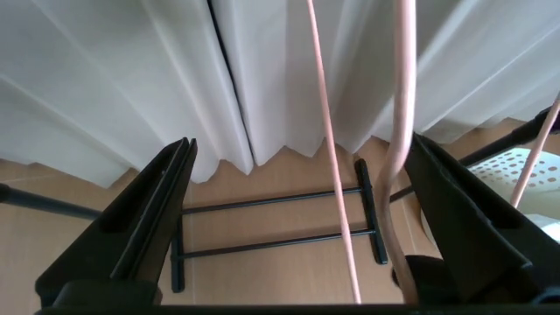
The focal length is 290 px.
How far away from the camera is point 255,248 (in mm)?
1060

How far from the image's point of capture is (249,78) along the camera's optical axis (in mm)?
599

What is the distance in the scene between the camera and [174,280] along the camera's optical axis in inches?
39.51

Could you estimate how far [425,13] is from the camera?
0.514 meters

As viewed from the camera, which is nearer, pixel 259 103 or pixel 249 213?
pixel 259 103

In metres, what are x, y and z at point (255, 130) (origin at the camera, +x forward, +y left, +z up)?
(0.835, 0.064, 0.076)

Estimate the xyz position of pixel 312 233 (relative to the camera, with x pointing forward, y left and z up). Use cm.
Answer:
(109.1, -13.3, -29.2)

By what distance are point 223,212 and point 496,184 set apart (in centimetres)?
104.2

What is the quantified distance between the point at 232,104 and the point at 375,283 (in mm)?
826

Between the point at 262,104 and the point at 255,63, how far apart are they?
167 millimetres

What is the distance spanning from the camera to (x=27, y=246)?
3.466ft

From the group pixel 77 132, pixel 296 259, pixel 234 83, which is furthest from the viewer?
pixel 296 259

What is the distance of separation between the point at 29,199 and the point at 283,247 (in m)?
0.816

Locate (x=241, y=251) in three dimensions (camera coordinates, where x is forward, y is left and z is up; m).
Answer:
(1.062, 0.134, -0.353)

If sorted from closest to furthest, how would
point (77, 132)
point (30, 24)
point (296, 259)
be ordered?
point (30, 24) → point (77, 132) → point (296, 259)

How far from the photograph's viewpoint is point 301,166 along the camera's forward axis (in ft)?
3.894

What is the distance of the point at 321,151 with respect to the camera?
1.208 metres

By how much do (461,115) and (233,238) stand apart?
3.085ft

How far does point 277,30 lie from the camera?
21.04 inches

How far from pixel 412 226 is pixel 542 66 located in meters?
0.647

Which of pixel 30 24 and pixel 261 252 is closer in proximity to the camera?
pixel 30 24

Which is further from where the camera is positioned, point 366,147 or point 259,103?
point 366,147

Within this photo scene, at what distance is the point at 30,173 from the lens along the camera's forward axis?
1.168 metres
